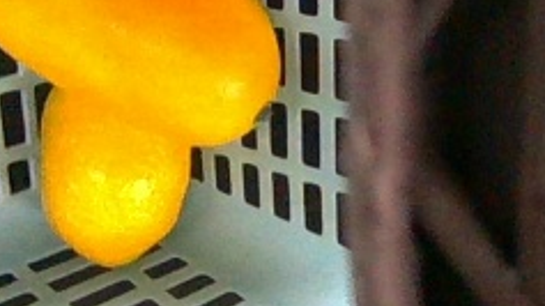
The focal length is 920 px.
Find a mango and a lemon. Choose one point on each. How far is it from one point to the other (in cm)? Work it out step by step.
Mango: at (116, 5), depth ~ 27.5 cm
Lemon: at (113, 176), depth ~ 30.7 cm
Difference across the image ~ 5.5 cm
Depth difference = 30.7 - 27.5 = 3.2 cm
Straight-line distance = sqrt(difference across the image**2 + depth difference**2) = sqrt(5.5**2 + 3.2**2) = 6.4 cm
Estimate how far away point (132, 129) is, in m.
0.304
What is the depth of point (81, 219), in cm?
31.0
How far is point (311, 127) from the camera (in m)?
0.303
